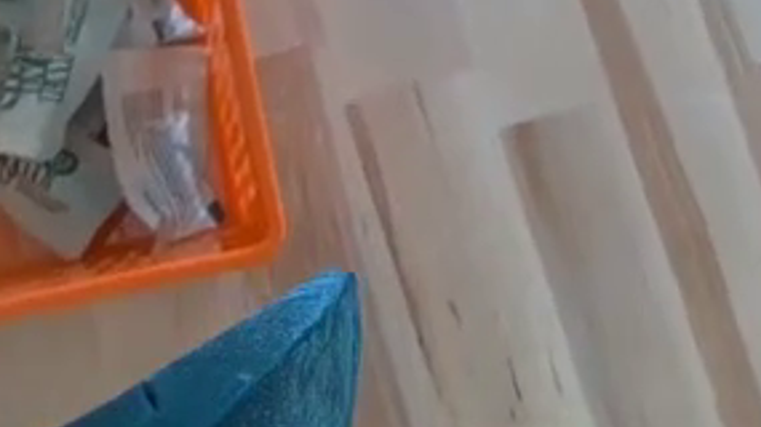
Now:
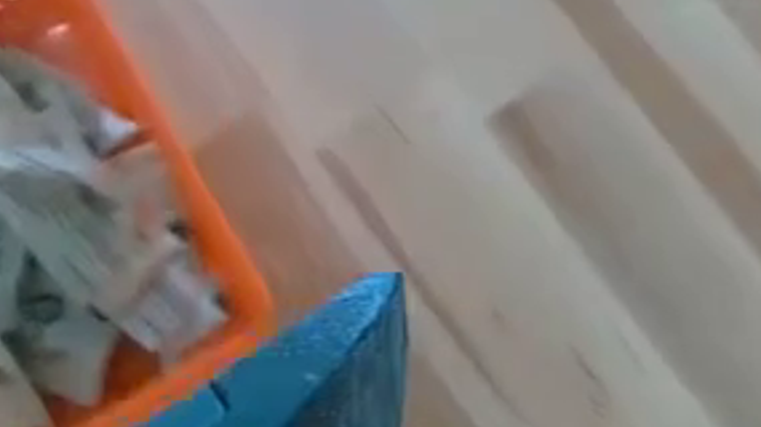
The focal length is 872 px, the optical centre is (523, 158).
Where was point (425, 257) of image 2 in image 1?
[407, 229]
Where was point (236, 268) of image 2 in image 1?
[263, 187]
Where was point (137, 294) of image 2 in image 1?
[152, 174]
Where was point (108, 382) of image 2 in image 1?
[96, 244]
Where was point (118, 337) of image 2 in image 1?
[120, 207]
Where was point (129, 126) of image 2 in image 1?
[191, 25]
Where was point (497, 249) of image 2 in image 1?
[474, 246]
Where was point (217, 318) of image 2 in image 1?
[208, 225]
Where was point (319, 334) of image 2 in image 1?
on the gripper
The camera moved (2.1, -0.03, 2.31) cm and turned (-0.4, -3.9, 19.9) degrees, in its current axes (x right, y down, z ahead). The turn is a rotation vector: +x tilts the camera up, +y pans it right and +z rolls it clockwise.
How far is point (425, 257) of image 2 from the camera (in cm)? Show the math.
Same point in image 1: (407, 229)
Lens distortion: small
Without the rotation = (407, 229) rotated by (0.4, 3.9, -19.9) degrees = (496, 247)
Parallax in x = 496 - 425 = 71 px
Pixels from centre = 496 - 523 = -27 px
Depth = (focal length · move right - pixels from centre · move ahead) / parallax = (872 · 2.1 - (-27) · 2.31) / 71 = (1831.2 - (-62.37)) / 71 = 1893.57 / 71 = 26.7 cm
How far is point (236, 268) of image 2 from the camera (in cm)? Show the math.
Same point in image 1: (263, 187)
Lens distortion: small
Without the rotation = (263, 187) rotated by (0.4, 3.9, -19.9) degrees = (349, 256)
Parallax in x = 349 - 236 = 113 px
Pixels from centre = 349 - 523 = -174 px
Depth = (focal length · move right - pixels from centre · move ahead) / parallax = (872 · 2.1 - (-174) · 2.31) / 113 = (1831.2 - (-401.94)) / 113 = 2233.14 / 113 = 19.8 cm
